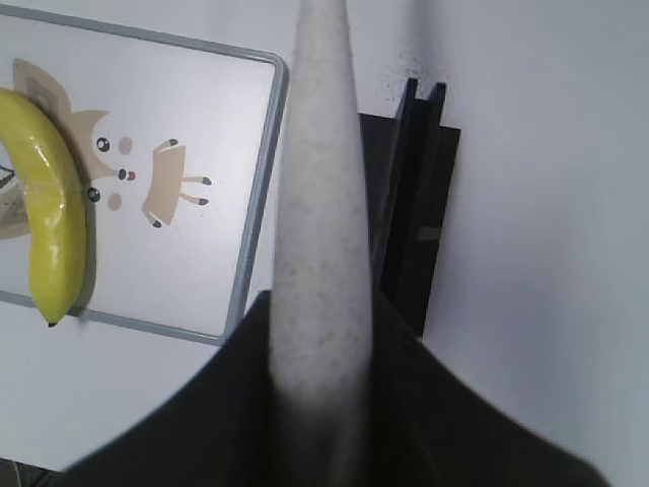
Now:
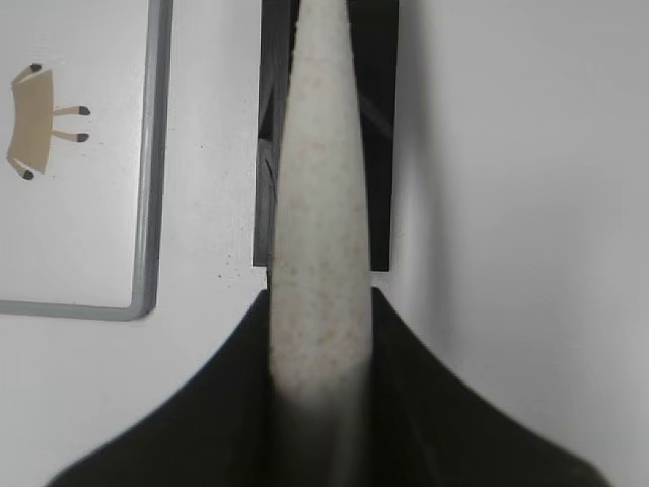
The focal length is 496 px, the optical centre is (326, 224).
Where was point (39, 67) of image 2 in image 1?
[175, 142]
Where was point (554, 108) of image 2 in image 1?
[571, 227]
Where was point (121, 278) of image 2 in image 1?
[219, 312]
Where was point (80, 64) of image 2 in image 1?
[208, 145]
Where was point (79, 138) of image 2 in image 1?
[200, 202]
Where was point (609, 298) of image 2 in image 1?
[593, 378]
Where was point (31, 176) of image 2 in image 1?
[159, 225]
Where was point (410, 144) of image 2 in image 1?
[455, 239]
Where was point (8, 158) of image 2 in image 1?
[143, 209]
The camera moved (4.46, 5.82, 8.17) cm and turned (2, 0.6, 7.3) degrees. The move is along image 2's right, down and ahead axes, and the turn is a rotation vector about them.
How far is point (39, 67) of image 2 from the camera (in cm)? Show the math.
Match in image 1: (175, 142)
Lens distortion: small
Corrected for the turn = (175, 142) rotated by (-2, -0.6, -7.3) degrees = (162, 180)
Shift in x = 162 - 39 = 123 px
Pixels from centre = 162 - 326 = -164 px
Depth = (focal length · move right - pixels from centre · move ahead) / shift = (496 · 4.46 - (-164) · 8.17) / 123 = (2212.16 - (-1339.88)) / 123 = 3552.04 / 123 = 28.9 cm
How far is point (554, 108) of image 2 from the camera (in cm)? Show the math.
Match in image 1: (571, 227)
Lens distortion: small
Corrected for the turn = (571, 227) rotated by (-2, -0.6, -7.3) degrees = (564, 214)
Shift in y = 214 - 108 = 106 px
Pixels from centre = 214 - 224 = -10 px
Depth = (focal length · move down - pixels from centre · move ahead) / shift = (496 · 5.82 - (-10) · 8.17) / 106 = (2886.72 - (-81.7)) / 106 = 2968.42 / 106 = 28.0 cm
